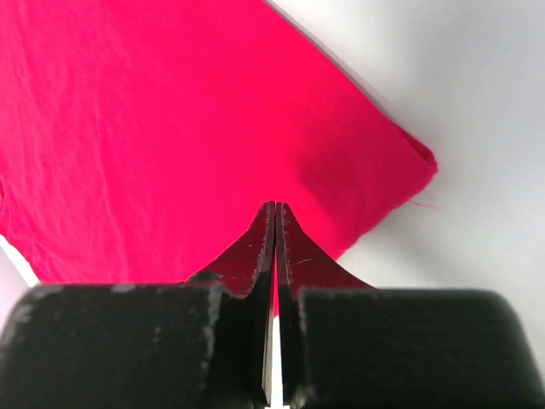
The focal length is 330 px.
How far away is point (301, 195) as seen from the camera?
0.18m

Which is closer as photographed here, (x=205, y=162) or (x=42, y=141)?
(x=205, y=162)

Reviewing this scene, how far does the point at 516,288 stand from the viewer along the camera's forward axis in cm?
13.6

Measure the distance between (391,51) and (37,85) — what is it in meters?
0.36

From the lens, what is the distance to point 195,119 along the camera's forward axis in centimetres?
21.1

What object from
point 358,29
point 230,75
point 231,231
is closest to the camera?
point 358,29

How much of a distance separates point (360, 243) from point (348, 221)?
0.01 metres

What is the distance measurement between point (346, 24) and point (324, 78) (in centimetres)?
2.4

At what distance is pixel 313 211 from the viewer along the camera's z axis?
0.595ft

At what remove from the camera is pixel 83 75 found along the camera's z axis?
0.28 metres

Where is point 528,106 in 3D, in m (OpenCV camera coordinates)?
(0.086, -0.034, 0.113)

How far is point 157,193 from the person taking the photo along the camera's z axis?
267 mm

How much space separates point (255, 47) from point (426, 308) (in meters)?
0.16

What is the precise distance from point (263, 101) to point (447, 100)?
0.09 m

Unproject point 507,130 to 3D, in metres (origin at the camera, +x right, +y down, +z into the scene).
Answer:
(0.083, -0.027, 0.119)

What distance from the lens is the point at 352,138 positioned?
0.505ft

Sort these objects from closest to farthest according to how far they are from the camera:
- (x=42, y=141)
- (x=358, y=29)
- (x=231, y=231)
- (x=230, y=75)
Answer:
1. (x=358, y=29)
2. (x=230, y=75)
3. (x=231, y=231)
4. (x=42, y=141)

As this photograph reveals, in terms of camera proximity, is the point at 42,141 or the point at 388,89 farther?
the point at 42,141

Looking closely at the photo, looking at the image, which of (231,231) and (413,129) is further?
(231,231)

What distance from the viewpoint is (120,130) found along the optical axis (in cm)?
26.8

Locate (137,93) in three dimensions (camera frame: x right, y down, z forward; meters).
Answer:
(-0.100, -0.082, 0.238)

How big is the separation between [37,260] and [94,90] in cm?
48.4

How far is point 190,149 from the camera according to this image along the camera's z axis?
0.22 m
